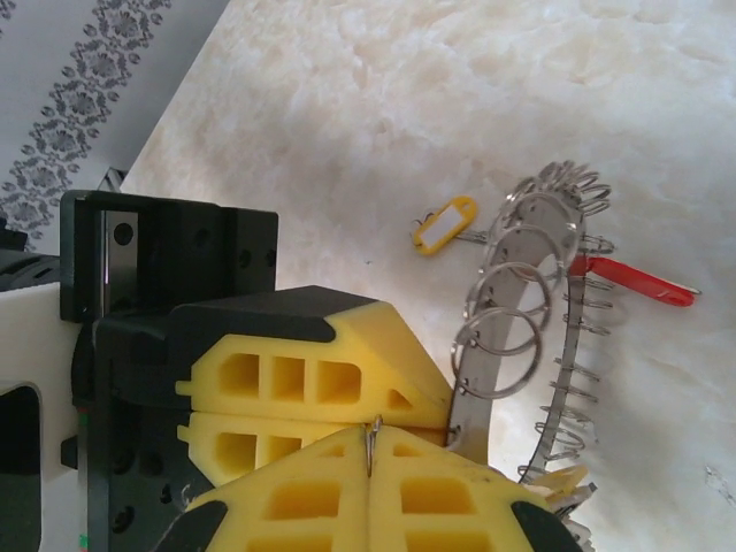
Question: Trimming a strip off just one side edge, which side, left or right, would you crop to cut out the red tag @ (x=633, y=280) but keep the yellow tag @ (x=446, y=224)?
Answer: Right.

Question: In the camera image, which one lacks the other on its left side: the yellow tag @ (x=446, y=224) or the red tag @ (x=633, y=280)?
Answer: The yellow tag.

